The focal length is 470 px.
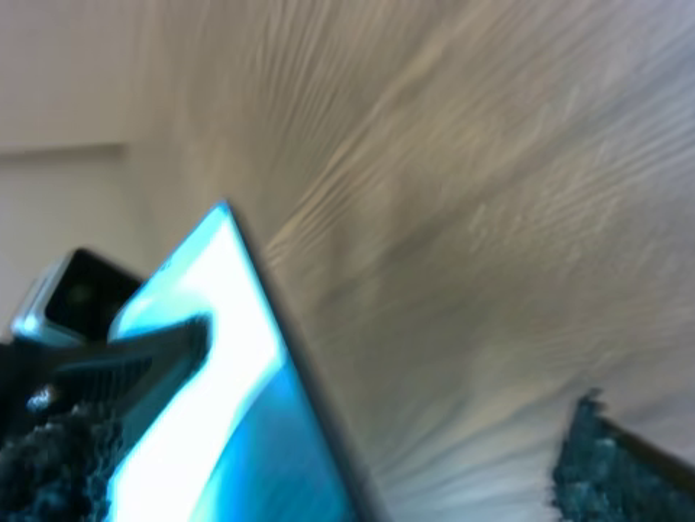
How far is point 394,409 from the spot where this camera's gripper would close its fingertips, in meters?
0.236

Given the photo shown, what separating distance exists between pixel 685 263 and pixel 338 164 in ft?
0.663

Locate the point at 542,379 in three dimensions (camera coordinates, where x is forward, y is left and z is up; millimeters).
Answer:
(212, -88, -53)

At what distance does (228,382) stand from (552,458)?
0.169m

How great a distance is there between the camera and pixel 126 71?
26.31 inches

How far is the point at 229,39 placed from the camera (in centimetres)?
39.7

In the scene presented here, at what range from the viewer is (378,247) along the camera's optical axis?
0.291 m

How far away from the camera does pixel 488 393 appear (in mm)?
243

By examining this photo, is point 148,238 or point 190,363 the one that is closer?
point 190,363

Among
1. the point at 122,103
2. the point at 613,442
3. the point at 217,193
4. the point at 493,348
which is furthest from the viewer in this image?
the point at 122,103

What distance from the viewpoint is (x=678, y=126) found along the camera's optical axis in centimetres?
14.7

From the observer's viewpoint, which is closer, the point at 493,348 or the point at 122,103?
the point at 493,348

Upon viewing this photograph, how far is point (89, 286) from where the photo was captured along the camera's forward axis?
0.213m

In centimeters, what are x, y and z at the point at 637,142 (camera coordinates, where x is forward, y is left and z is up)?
(15.8, -9.8, 4.0)

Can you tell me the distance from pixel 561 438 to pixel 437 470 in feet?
0.344

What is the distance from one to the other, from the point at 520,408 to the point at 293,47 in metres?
0.264

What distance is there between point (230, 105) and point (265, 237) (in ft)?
0.406

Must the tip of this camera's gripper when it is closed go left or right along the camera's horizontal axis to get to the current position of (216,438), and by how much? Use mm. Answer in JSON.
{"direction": "left", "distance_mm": 32}

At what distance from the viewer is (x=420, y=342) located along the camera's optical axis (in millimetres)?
278

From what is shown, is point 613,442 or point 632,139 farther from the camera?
point 632,139

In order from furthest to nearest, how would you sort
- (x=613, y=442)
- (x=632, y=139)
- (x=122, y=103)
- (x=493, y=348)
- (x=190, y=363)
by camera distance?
(x=122, y=103) > (x=493, y=348) > (x=632, y=139) > (x=190, y=363) > (x=613, y=442)

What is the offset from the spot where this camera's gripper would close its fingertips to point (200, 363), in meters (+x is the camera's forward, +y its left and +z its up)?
(0.041, 0.042, 0.005)

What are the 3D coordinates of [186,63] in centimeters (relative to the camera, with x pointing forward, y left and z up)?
(49.6, 17.2, 21.1)

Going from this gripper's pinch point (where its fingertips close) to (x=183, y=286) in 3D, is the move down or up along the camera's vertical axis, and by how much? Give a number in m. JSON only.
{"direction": "up", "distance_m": 0.026}

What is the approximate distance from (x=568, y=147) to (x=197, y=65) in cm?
40.5

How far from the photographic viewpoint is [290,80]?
1.089 ft

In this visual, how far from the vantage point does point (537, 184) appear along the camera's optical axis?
0.192 m
